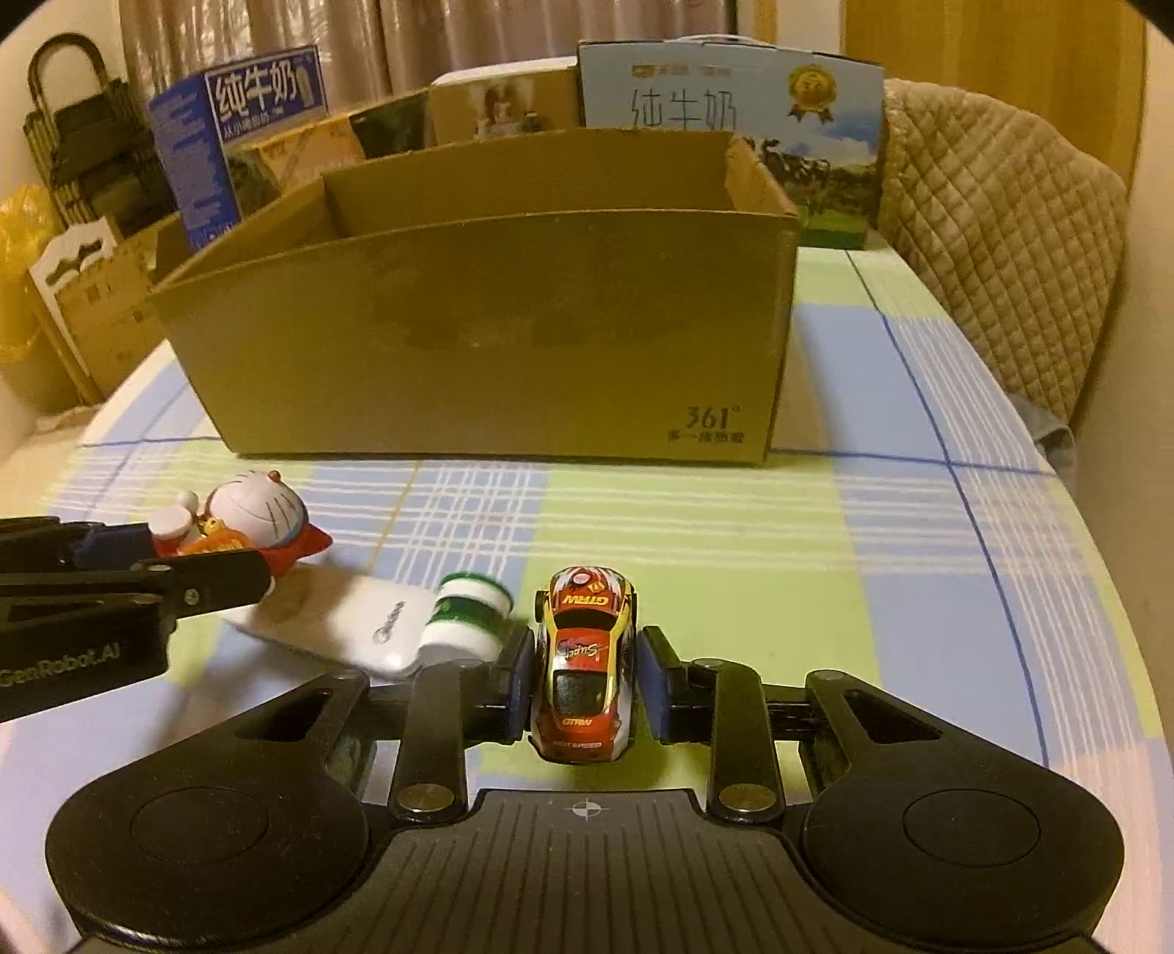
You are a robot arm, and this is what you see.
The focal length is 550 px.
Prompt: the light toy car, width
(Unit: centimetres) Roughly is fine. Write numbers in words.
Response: two centimetres

